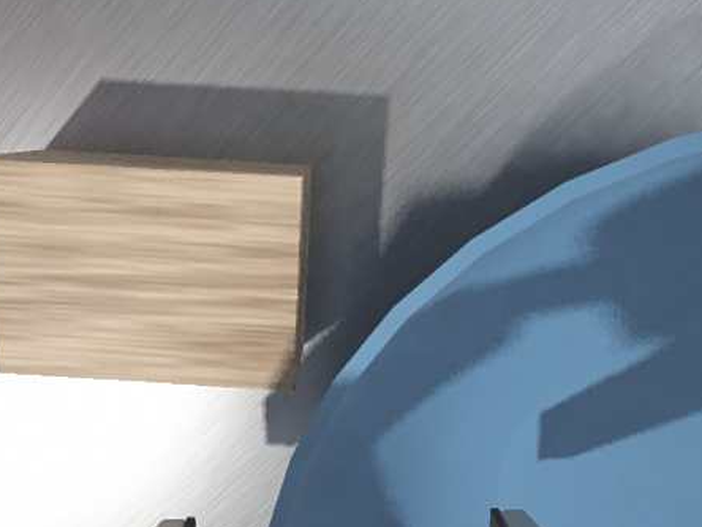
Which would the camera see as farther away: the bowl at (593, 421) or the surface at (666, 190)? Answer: the bowl at (593, 421)
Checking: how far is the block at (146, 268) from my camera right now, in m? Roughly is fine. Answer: 0.12 m
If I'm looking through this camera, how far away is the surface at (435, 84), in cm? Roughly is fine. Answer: 14 cm
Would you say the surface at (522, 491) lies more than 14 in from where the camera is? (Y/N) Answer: N
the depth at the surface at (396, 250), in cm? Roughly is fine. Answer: 15 cm
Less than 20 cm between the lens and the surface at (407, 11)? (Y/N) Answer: Y
